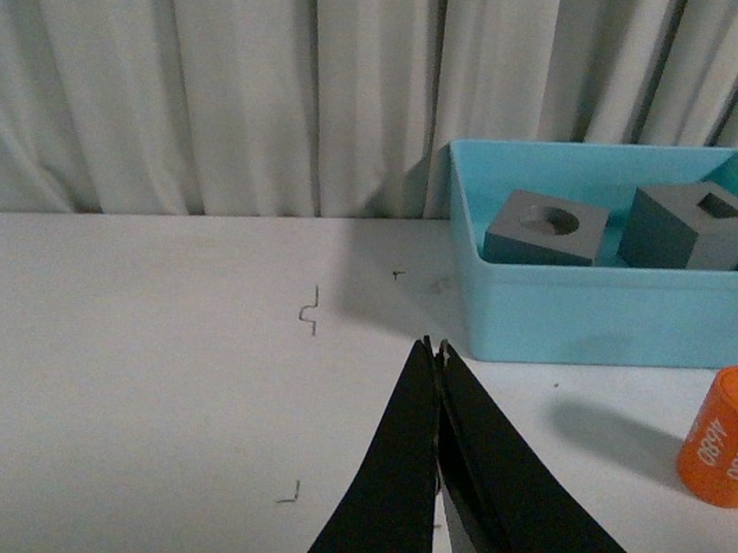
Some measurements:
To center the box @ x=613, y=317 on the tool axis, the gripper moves 18 centimetres right and 20 centimetres down.
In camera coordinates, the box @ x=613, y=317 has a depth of 43 centimetres.
